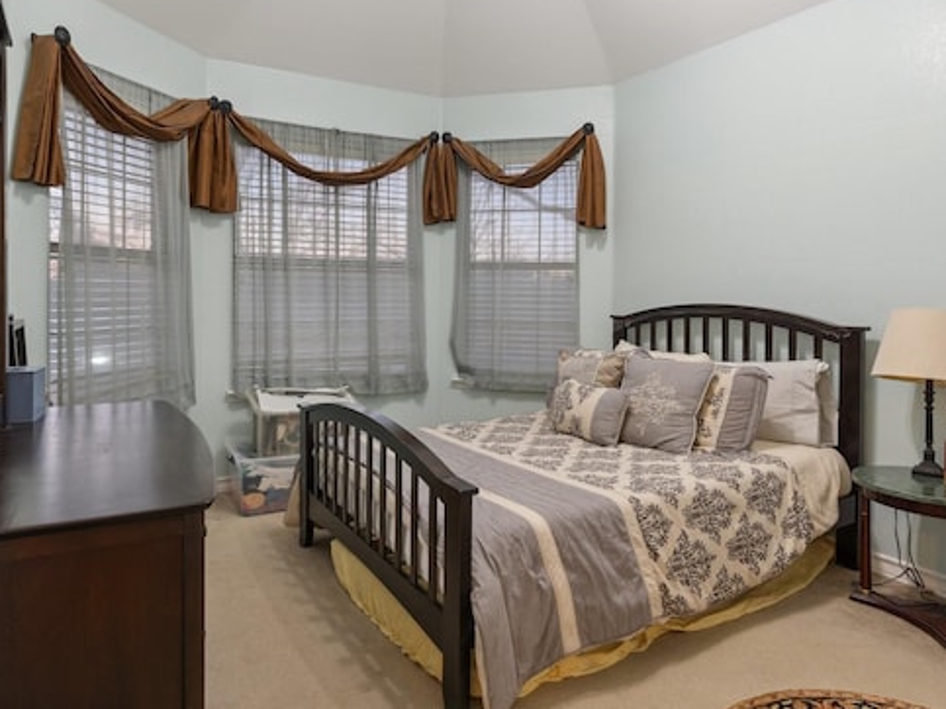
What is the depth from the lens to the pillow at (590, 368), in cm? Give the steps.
Opposite edges: (557, 363), (623, 370)
Physical size across the view ≈ 34.7 cm
Size in the image = √((623 − 557)² + (370 − 363)²) = 66 px
Focal length ≈ 640 px
Distance from the camera = focal length × physical size ÷ size in the image = 640 × 34.7 ÷ 66 = 336.5 cm
